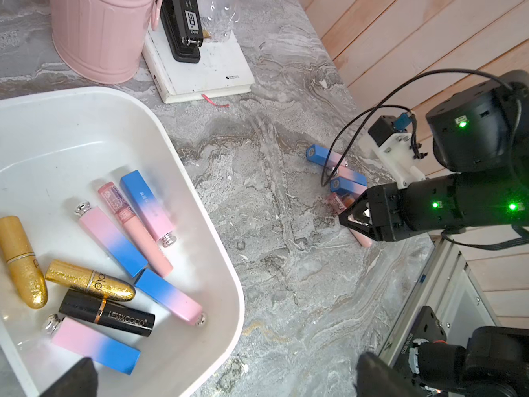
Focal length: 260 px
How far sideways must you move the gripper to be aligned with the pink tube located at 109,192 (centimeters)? 11.5 centimeters to the left
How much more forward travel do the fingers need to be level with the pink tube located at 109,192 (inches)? About 7.0 inches
